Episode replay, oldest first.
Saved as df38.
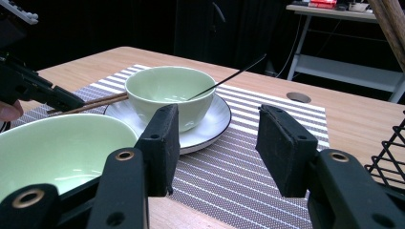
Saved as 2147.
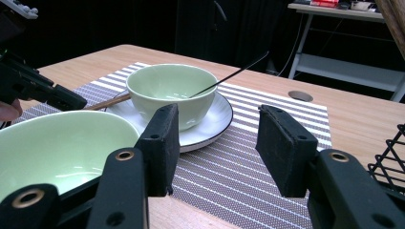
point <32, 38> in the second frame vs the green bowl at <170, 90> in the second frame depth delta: 61.1 centimeters
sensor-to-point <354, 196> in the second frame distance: 5.2 centimeters
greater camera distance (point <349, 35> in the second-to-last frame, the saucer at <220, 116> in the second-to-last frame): Point <349, 35> in the second-to-last frame
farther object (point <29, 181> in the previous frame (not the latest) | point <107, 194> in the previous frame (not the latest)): Point <29, 181> in the previous frame (not the latest)
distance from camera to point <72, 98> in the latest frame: 26.0 centimeters
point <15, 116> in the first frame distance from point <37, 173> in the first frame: 11.5 centimeters
